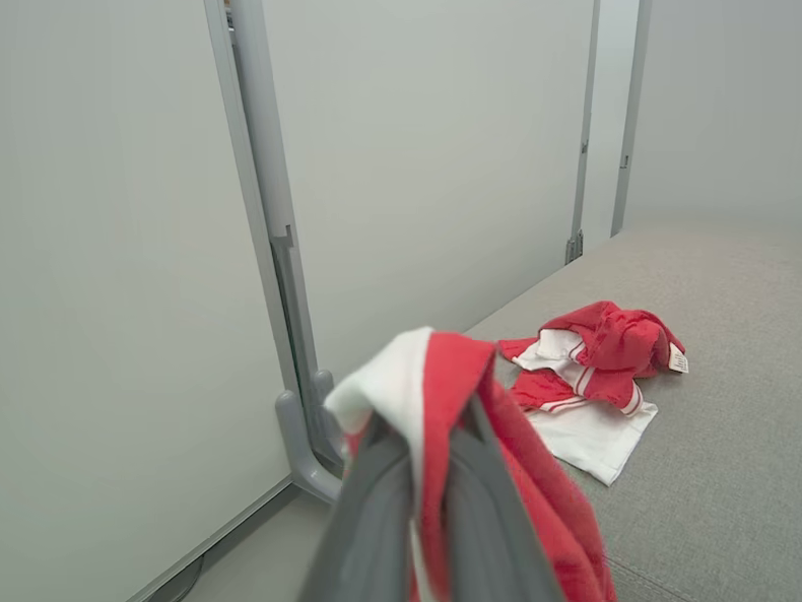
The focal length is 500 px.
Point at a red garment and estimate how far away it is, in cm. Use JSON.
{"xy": [626, 349], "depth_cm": 47.7}
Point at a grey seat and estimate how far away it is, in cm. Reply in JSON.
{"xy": [752, 509], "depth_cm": 41.0}
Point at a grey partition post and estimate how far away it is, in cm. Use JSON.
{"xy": [636, 85], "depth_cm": 134.2}
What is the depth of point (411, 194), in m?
0.92
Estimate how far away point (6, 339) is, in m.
0.48
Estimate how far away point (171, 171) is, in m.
0.58
